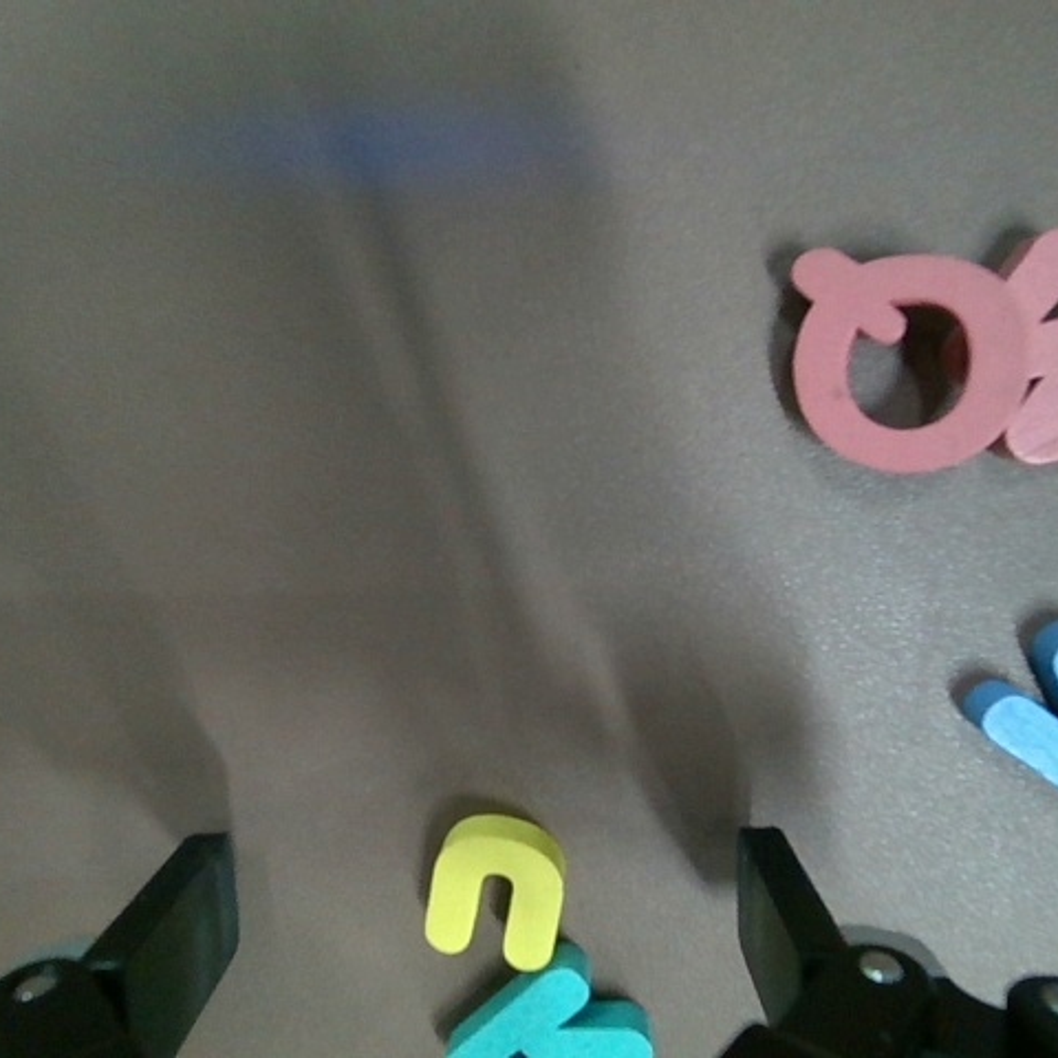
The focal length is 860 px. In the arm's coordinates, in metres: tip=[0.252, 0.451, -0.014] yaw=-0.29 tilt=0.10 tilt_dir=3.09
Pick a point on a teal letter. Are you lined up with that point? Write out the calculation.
Teal letter: at (554, 1015)
Spot straight below the gripper: (488, 843)
Offset right in the image ≈ 0.013 m
Offset up in the image ≈ -0.024 m
Image right, in the arm's axes = (cos(yaw), sin(yaw)) = (cos(-0.29), sin(-0.29)) = (0.958, -0.286)
Image up, in the arm's axes = (-sin(yaw), cos(yaw)) = (0.286, 0.958)
Move = offset right * image right + offset up * image up = 0.013 * (0.958, -0.286) + (-0.024) * (0.286, 0.958) = (0.006, -0.027) m
Goal = tip + move = (0.252, 0.451) + (0.006, -0.027) = (0.258, 0.424) m
Length of the move = sqrt(0.006^2 + (-0.027)^2) = 0.028 m
Lined up (within 0.02 m)? 0.028 >= 0.02, so no
